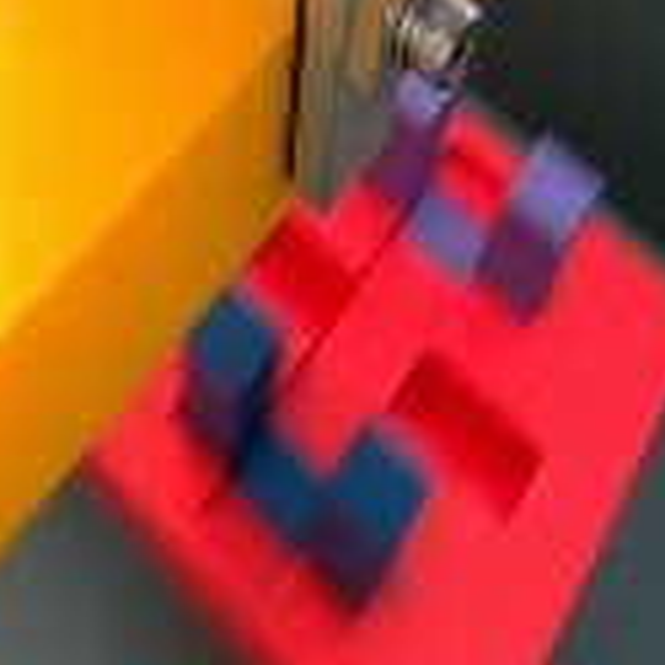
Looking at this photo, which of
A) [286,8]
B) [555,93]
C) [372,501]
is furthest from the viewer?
[555,93]

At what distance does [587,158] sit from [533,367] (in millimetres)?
143

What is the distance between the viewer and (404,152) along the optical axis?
0.40 meters

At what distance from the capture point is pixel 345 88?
0.14 metres

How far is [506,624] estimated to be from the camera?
1.186ft

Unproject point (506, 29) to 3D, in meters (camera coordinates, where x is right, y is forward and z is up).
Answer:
(0.099, 0.494, 0.131)

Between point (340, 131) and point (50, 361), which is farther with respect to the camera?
point (340, 131)

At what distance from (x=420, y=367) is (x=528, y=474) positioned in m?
0.06

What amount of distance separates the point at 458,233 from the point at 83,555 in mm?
223

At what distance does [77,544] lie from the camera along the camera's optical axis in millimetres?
399

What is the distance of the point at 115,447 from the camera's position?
0.36 meters

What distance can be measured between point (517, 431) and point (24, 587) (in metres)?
0.24

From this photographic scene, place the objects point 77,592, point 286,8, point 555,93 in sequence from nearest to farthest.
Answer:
point 286,8 → point 77,592 → point 555,93

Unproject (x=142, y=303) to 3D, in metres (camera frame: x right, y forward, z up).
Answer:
(-0.031, 0.133, 0.004)

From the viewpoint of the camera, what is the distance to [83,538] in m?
0.40

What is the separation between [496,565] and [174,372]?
0.494 ft

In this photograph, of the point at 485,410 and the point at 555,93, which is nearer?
the point at 485,410

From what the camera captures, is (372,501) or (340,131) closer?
(340,131)

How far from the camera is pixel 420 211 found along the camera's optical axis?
44.3cm

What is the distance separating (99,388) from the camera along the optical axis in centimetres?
13.5

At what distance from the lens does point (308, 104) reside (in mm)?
138

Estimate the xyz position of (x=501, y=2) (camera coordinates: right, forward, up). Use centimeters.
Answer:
(9.5, 48.7, 14.1)

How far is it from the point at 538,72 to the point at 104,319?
416 millimetres
